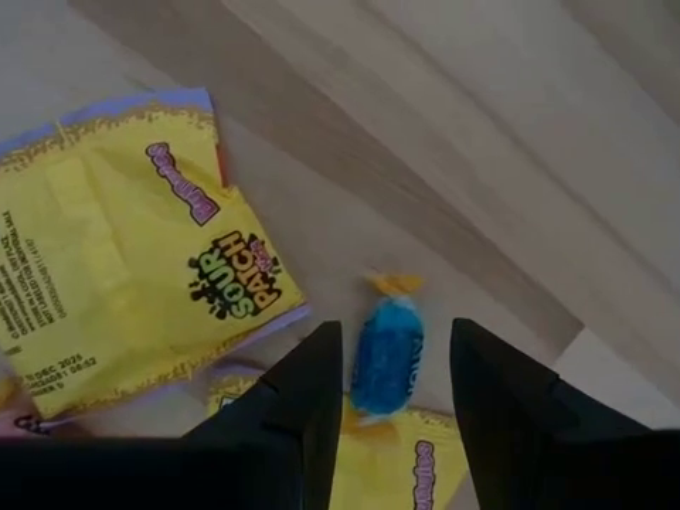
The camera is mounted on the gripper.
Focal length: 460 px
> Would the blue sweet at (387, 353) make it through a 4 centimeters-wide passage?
Yes
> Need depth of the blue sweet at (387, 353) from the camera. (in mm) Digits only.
131
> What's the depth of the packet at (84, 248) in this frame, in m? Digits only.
0.12
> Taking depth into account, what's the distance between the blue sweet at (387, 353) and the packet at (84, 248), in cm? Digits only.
8
